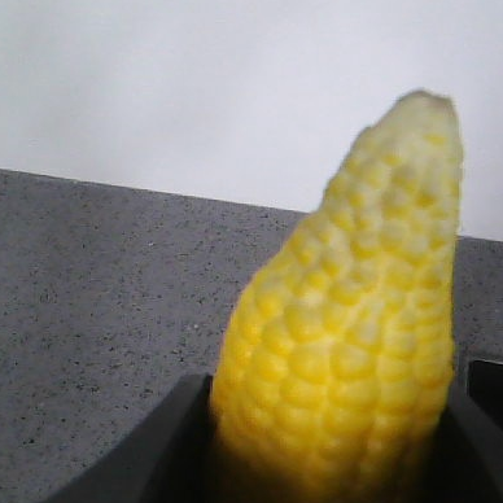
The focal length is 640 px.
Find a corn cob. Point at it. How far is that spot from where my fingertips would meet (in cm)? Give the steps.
Where the fingertips would meet: at (319, 423), depth ≈ 12.0 cm
Corn cob: at (332, 380), depth ≈ 8.9 cm
Ahead = object depth - fingertip depth = 8.9 - 12.0 = -3.1 cm
Right of the fingertips ≈ 0.2 cm
Down from the fingertips ≈ -1.4 cm
Distance = √(ahead² + right² + down²) = √((-3.1)² + 0.2² + (-1.4)²) = 3.4 cm
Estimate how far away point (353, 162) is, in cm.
9.6
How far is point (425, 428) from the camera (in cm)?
9.7
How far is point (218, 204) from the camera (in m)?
0.534
